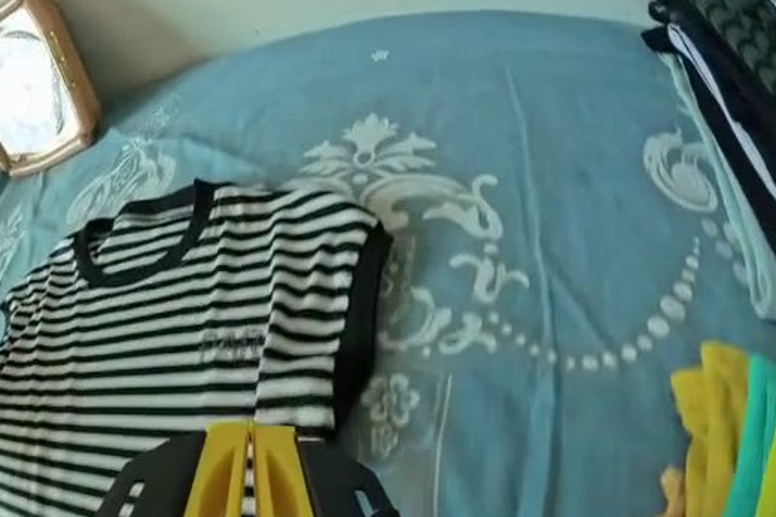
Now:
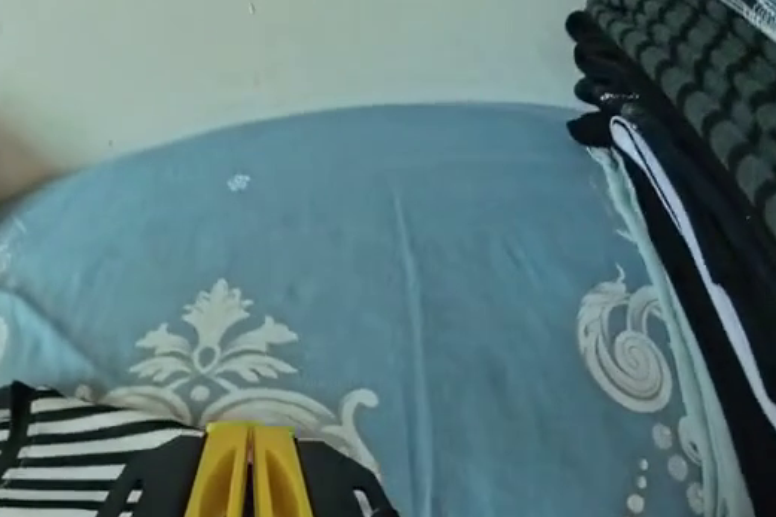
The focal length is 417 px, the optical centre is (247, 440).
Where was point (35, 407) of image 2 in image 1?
[217, 195]
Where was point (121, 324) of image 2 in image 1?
[288, 144]
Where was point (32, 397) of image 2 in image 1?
[214, 188]
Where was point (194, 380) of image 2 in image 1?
[355, 171]
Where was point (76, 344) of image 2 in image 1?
[248, 159]
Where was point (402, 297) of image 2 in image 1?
[513, 125]
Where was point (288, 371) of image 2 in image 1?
[429, 164]
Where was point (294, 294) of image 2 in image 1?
[431, 121]
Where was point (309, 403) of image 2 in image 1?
[447, 181]
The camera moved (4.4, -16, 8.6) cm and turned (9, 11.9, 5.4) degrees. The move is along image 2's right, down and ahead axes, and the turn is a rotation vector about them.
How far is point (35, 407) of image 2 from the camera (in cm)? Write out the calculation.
Match in image 1: (217, 195)
Lens distortion: too large to triangulate
Depth by eye ≈ 33.5 cm
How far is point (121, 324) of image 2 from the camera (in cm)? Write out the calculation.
Match in image 1: (288, 144)
Lens distortion: too large to triangulate
Depth by eye ≈ 36.7 cm
